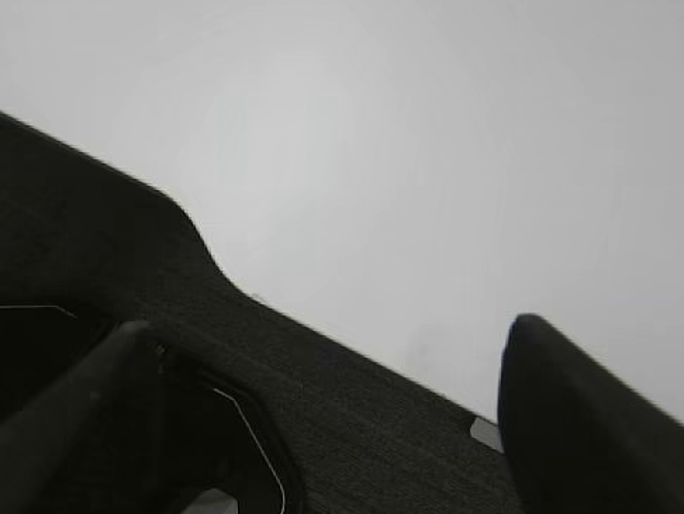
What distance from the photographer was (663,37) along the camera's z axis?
318 millimetres

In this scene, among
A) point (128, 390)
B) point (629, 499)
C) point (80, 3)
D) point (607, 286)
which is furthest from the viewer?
point (80, 3)

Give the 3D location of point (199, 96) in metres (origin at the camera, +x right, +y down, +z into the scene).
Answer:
(-0.065, -0.074, 0.314)

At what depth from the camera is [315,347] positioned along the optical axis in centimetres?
95.4

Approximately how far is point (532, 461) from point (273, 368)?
0.860 metres

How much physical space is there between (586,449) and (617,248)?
0.754ft

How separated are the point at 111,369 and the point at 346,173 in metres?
0.217

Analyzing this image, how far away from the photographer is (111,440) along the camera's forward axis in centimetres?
9.8

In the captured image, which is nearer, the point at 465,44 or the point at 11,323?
the point at 465,44

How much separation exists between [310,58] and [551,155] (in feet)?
0.387

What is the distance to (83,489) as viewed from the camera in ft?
0.292

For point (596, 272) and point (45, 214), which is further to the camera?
point (45, 214)

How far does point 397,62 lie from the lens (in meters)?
0.317

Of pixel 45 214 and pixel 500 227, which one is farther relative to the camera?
pixel 45 214

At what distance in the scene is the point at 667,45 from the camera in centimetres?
31.7

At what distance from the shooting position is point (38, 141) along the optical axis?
0.995 metres

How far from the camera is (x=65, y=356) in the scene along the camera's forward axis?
0.786 metres

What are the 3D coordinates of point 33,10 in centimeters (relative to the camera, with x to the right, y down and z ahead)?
(-14.5, -11.6, 32.3)

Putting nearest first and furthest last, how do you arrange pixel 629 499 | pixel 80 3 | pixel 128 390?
pixel 629 499 < pixel 128 390 < pixel 80 3

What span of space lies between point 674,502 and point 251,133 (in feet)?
0.867

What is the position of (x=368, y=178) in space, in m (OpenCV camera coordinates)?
(0.012, -0.035, 0.306)

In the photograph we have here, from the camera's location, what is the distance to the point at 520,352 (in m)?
0.110

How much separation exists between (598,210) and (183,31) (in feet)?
0.674
